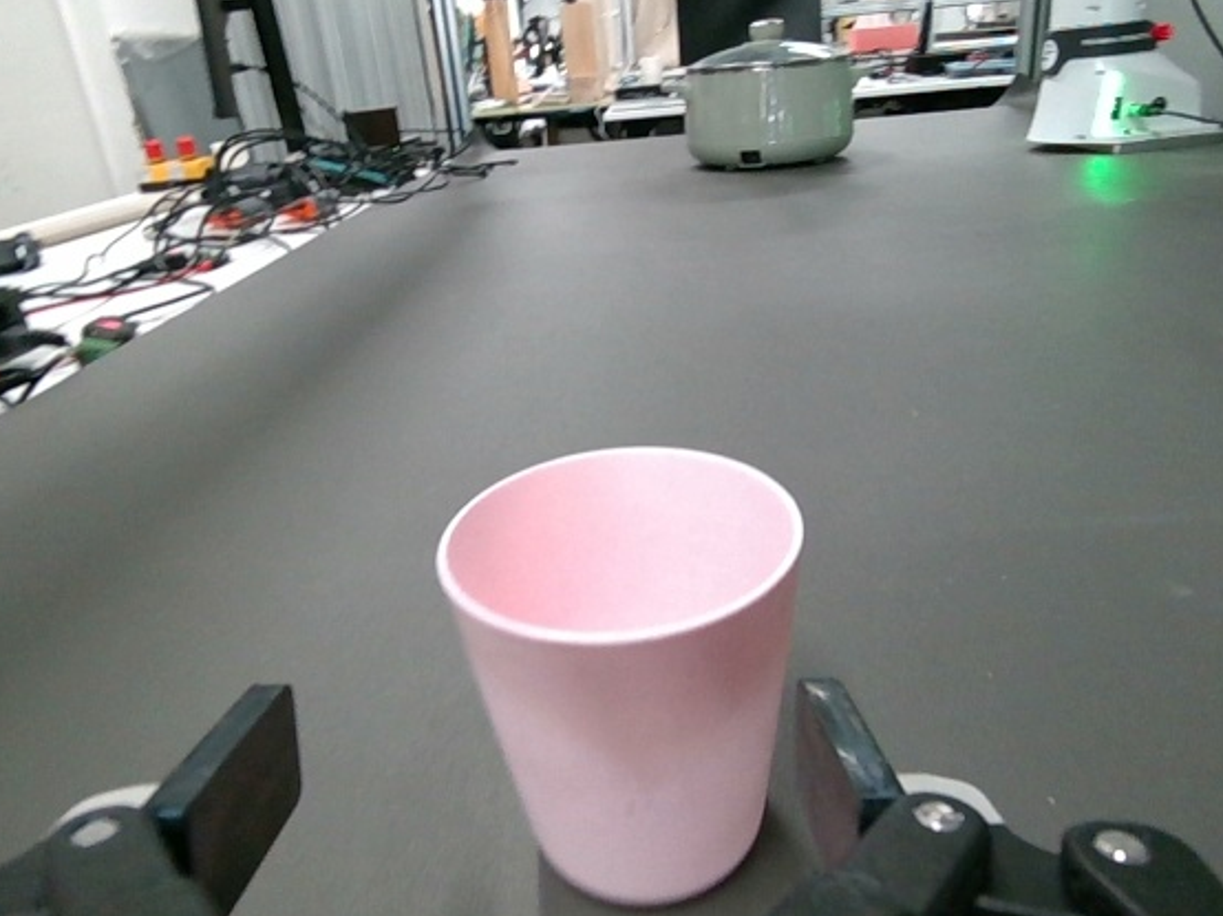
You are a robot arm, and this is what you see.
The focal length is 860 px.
Q1. Edge to edge, how wide is the pink cup, in inches? Just the number.
A1. 2.5

Q2. distance from camera to the pink cup, in inches? Just the number.
A2. 8.5

Q3. If I'm looking through this camera, how far away is the silver pot, in inches? Just the number.
A3. 45.3

Q4. Roughly how long would you say the pink cup is, in inches? Just the number.
A4. 4.0

